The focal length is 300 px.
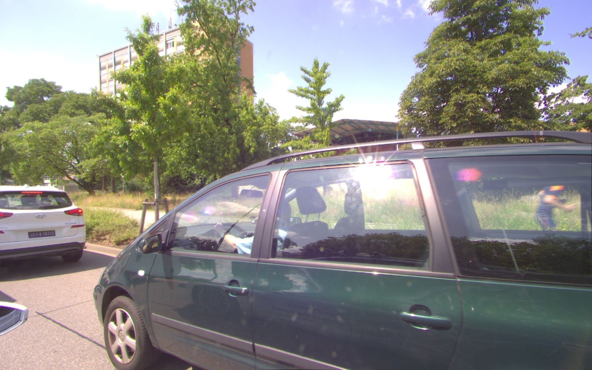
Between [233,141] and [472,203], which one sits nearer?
[472,203]

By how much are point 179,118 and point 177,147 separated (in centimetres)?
1362

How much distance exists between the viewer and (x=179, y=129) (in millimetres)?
8626

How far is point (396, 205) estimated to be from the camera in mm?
1490

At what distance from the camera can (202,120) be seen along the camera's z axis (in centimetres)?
899

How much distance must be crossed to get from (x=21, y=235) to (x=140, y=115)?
3561 mm

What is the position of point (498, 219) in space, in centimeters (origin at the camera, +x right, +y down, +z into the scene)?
(94, 13, 140)

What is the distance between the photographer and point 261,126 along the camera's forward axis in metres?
18.4

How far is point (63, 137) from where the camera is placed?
2643cm

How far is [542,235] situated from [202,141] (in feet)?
63.2

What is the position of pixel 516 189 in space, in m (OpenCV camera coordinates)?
(0.94, 0.00, 1.30)

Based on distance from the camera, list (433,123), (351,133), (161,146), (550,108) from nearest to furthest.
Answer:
(161,146), (433,123), (550,108), (351,133)

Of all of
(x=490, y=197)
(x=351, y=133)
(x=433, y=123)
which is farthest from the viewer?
(x=351, y=133)

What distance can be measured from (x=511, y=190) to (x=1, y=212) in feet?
24.1

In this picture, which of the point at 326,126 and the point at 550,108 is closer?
the point at 326,126

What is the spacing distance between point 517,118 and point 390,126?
28.9m

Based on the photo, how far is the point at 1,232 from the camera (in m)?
5.20

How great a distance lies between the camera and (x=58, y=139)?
29129 millimetres

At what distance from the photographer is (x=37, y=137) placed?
2621 centimetres

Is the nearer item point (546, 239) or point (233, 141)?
point (546, 239)

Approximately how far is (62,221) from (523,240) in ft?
24.2

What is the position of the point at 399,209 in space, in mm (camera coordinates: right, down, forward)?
(524, 91, 1545)

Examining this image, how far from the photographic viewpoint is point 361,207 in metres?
1.57
